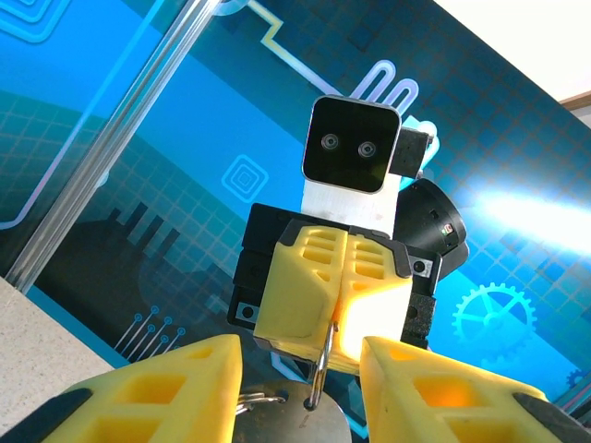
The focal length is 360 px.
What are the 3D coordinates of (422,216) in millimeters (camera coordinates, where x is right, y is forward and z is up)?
(87, 246, 3)

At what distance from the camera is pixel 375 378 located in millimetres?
80

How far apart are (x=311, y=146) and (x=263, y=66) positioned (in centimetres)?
55.5

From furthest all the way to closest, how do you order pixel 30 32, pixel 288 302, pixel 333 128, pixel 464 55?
pixel 464 55 > pixel 30 32 > pixel 333 128 > pixel 288 302

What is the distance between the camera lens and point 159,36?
0.64 metres

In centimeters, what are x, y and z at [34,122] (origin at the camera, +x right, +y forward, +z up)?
(-39.9, 54.4, 15.1)

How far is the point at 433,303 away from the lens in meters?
0.17

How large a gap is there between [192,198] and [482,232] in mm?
560

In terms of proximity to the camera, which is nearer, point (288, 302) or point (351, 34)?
point (288, 302)

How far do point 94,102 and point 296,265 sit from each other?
653 mm

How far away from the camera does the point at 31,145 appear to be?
56.9 cm

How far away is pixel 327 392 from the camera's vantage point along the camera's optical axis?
0.72 meters

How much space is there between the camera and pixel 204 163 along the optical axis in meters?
0.71

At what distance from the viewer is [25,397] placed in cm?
57.5

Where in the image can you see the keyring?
(319,374)

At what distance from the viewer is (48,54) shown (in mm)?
487

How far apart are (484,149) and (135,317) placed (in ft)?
2.54

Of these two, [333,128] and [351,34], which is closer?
[333,128]
